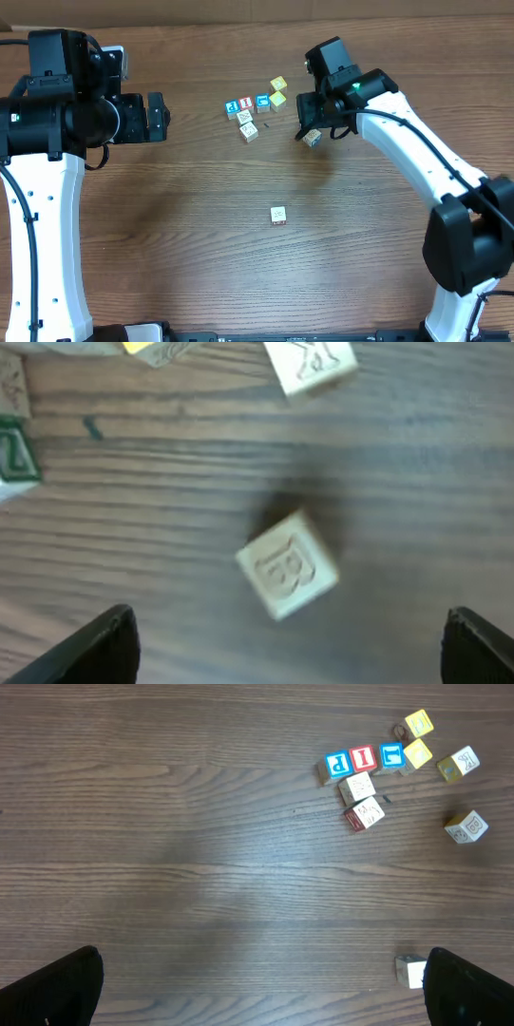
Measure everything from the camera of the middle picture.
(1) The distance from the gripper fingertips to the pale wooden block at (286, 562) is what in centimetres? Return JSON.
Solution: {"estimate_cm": 8.6}
